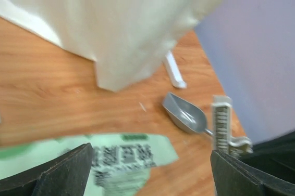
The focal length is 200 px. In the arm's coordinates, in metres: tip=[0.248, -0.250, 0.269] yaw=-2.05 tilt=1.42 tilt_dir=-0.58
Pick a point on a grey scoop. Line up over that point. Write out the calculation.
Grey scoop: pixel (183, 111)
Going straight down, the gripper lands at: (91, 188)
Offset right in the image ≈ 0.238 m
Offset up in the image ≈ 0.254 m
Image right, in the arm's axes = (cos(yaw), sin(yaw)) = (cos(-2.05), sin(-2.05)) = (-0.461, -0.887)
Image up, in the arm's axes = (-sin(yaw), cos(yaw)) = (0.887, -0.461)
Move = offset right × image right + offset up × image up = 0.238 × (-0.461, -0.887) + 0.254 × (0.887, -0.461) = (0.116, -0.328) m
New position = tip + move = (0.248, -0.250) + (0.116, -0.328) = (0.364, -0.578) m
Length of the move = √(0.116² + (-0.328)²) = 0.348 m
Lined up before moving (within 0.02 m)? 0.348 ≥ 0.02, so no
